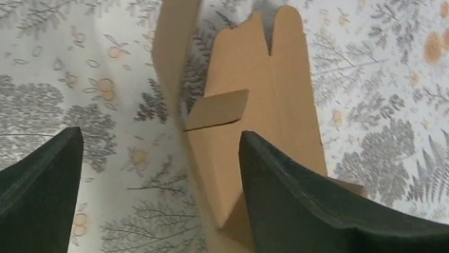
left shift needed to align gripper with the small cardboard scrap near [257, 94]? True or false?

False.

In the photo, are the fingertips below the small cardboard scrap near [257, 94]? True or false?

True.

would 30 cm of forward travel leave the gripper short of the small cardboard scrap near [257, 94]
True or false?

False.

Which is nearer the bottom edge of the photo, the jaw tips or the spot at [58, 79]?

The jaw tips.

